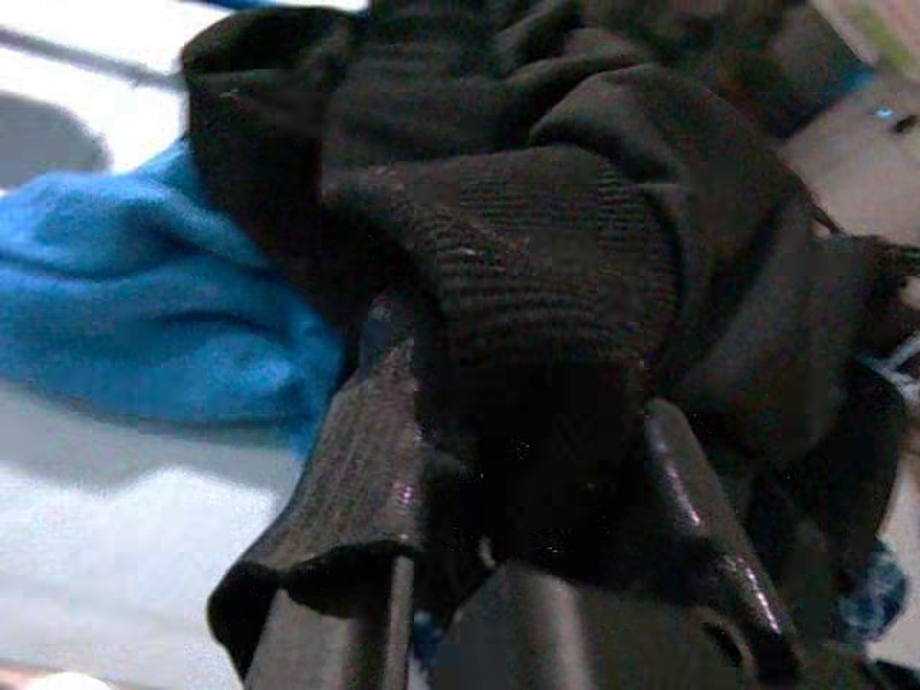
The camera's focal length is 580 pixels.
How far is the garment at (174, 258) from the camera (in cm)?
16.2
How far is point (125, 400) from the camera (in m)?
0.155
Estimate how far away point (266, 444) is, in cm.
17.6
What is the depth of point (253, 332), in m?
0.165
